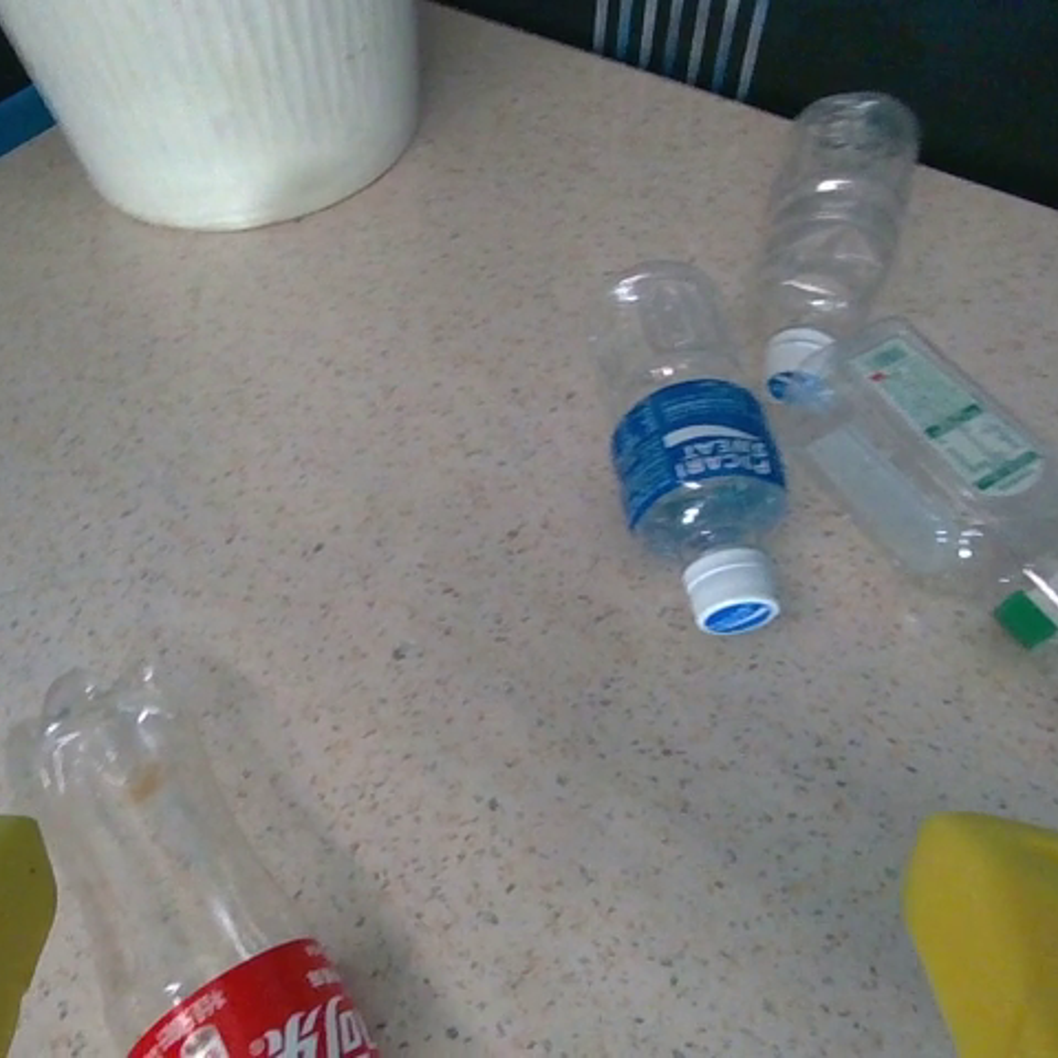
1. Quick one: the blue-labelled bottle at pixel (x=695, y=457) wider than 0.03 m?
yes
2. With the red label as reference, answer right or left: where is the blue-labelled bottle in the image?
right
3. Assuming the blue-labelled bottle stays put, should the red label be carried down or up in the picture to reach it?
up
